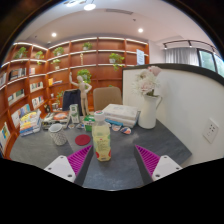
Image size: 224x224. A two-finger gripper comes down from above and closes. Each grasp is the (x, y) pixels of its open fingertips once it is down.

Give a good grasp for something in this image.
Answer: [[90, 122], [109, 121]]

